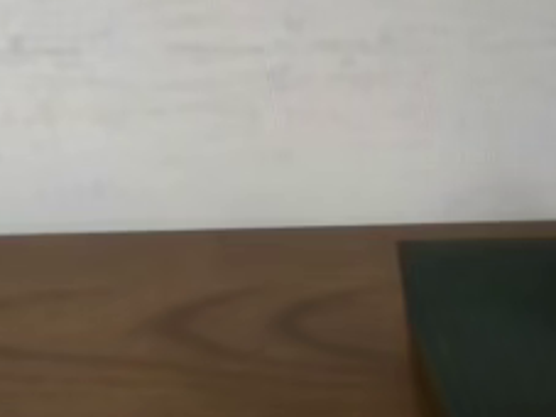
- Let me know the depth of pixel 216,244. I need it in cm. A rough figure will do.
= 65
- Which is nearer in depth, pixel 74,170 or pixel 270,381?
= pixel 270,381
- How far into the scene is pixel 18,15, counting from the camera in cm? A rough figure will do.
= 59
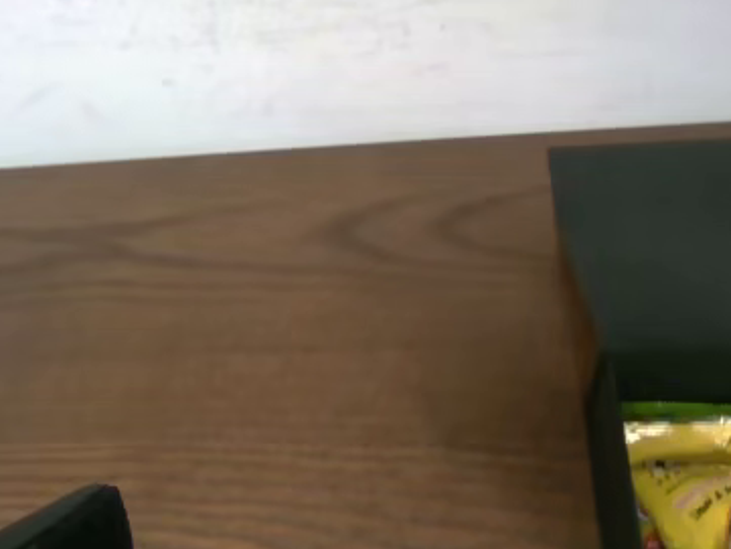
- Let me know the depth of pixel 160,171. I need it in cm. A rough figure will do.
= 61
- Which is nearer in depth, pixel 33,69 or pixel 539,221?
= pixel 539,221
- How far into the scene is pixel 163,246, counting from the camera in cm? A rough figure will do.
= 55
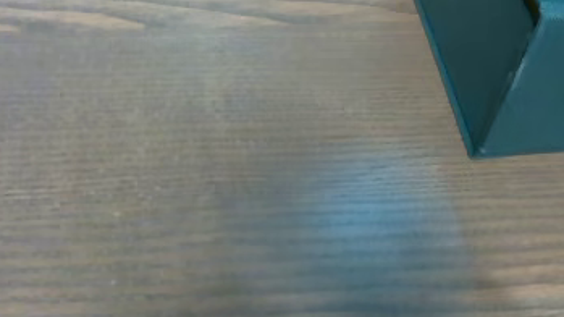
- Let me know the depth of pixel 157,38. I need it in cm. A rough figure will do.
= 29
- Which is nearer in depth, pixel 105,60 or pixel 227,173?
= pixel 227,173
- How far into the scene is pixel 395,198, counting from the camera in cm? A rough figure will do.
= 23
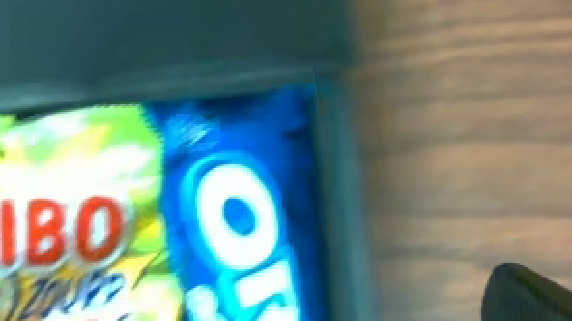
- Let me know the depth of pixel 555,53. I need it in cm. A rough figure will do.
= 21
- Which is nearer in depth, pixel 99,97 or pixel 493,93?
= pixel 99,97
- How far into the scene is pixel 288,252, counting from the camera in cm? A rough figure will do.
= 19
